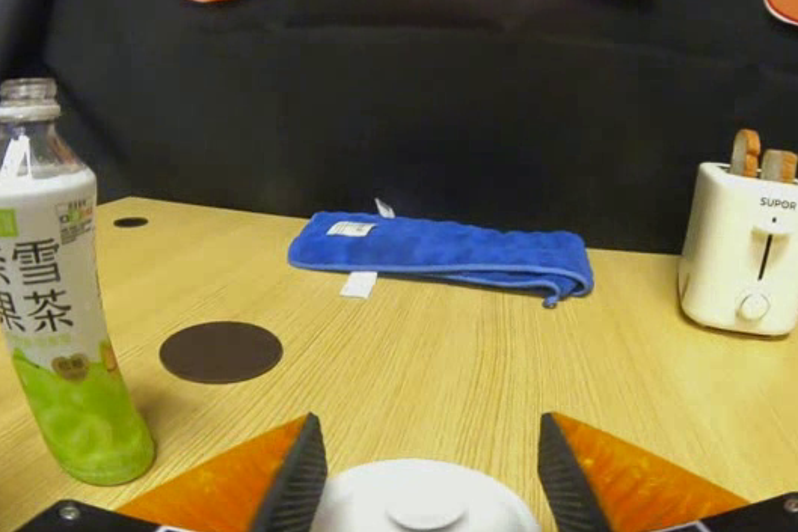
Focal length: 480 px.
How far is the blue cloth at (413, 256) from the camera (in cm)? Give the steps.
True size ≈ 34.0 cm
Opposite edges: (290, 245), (592, 272)
Size in the image = sqrt((592 - 290)^2 + (272 - 245)^2) = 303 px
Depth = focal length * true size / size in the image = 480 * 34.0 / 303 = 53.9 cm
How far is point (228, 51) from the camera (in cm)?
65.3
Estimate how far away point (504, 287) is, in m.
0.48
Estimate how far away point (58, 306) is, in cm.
13.4
